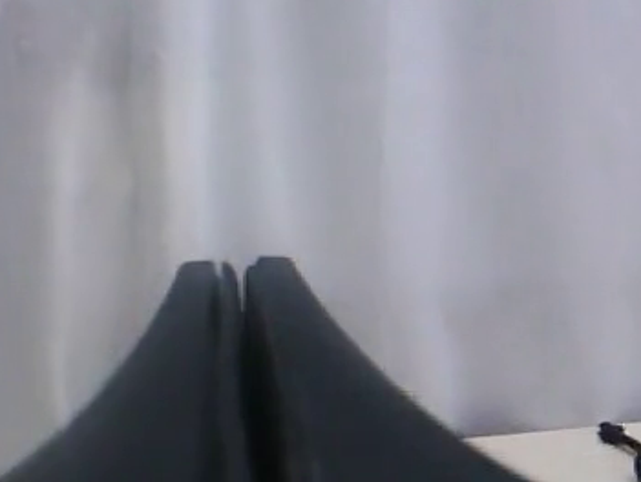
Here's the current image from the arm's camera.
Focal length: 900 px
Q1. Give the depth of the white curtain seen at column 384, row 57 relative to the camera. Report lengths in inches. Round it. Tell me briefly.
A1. 27 inches, roughly.

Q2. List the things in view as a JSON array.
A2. ["gripper fingers", "pale curtain", "light-coloured surface", "small black object"]

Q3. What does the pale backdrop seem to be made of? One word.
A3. Fabric

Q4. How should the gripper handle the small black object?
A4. Grip it gently from above and lift it slowly off the surface.

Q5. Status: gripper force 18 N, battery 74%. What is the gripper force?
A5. 18 N

